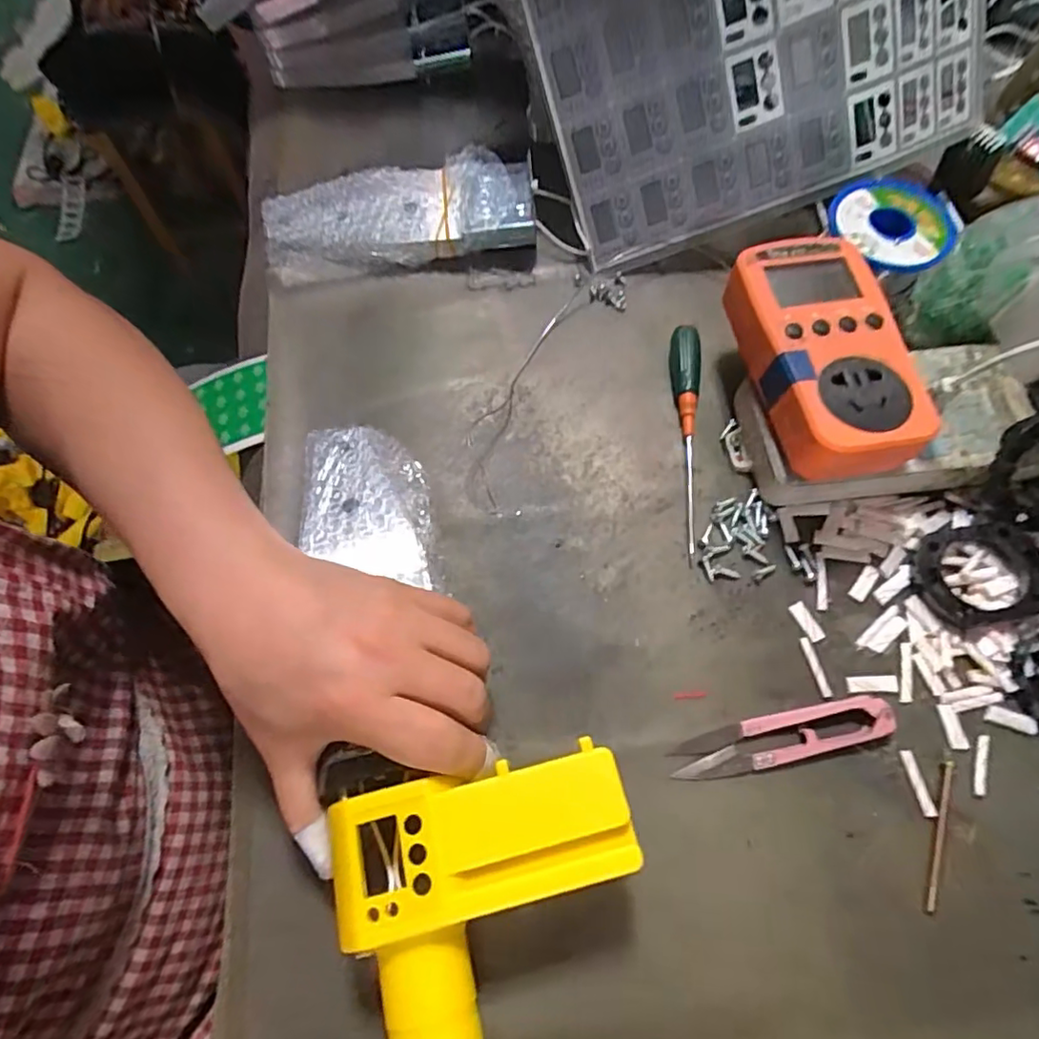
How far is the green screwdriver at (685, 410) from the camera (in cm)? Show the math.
Edge pixels: (690, 325), (690, 562)
Actual size across the view: about 13.3 cm
Apparent size = 562 - 325 = 237 px
Focal length: about 600 px
Distance from the camera = focal length * actual size / apparent size = 600 * 13.3 / 237 = 33.7 cm
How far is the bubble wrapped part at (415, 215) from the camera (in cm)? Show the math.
Edge pixels: (267, 242), (532, 190)
Actual size across the view: about 17.8 cm
Apparent size = sqrt((532 - 267)^2 + (242 - 190)^2) = 270 px
Distance from the camera = focal length * actual size / apparent size = 600 * 17.8 / 270 = 39.6 cm
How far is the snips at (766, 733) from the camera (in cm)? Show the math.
Edge pixels: (673, 771), (896, 724)
Actual size across the view: about 10.5 cm
Apparent size = sqrt((896 - 673)^2 + (771 - 724)^2) = 228 px
Distance from the camera = focal length * actual size / apparent size = 600 * 10.5 / 228 = 27.6 cm
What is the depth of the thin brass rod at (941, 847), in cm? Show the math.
Edge pixels: (948, 759), (930, 915)
Actual size across the view: about 6.9 cm
Apparent size = sqrt((948 - 930)^2 + (915 - 759)^2) = 157 px
Distance from the camera = focal length * actual size / apparent size = 600 * 6.9 / 157 = 26.4 cm
